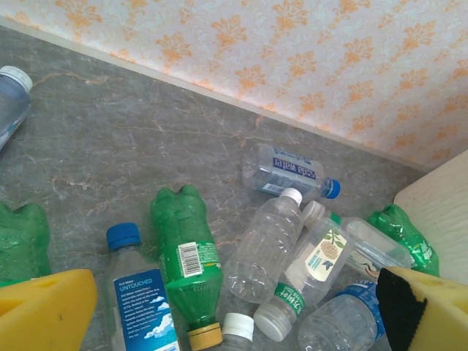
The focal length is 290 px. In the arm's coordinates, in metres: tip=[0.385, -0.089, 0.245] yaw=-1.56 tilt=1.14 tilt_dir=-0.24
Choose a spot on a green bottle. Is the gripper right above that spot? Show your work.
Green bottle: at (183, 256)
Where the gripper would land: (126, 340)
Offset right in the image ≈ 0.038 m
Offset up in the image ≈ 0.071 m
Image right, in the arm's axes = (cos(yaw), sin(yaw)) = (cos(-1.56), sin(-1.56)) = (0.011, -1.000)
Image up, in the arm's axes = (-sin(yaw), cos(yaw)) = (1.000, 0.011)
Move = offset right * image right + offset up * image up = 0.038 * (0.011, -1.000) + 0.071 * (1.000, 0.011) = (0.071, -0.037) m
New position = tip + move = (0.385, -0.089) + (0.071, -0.037) = (0.456, -0.126) m
Distance to move = sqrt(0.071^2 + (-0.037)^2) = 0.080 m
Lined up (within 0.02 m)? 0.080 >= 0.02, so no
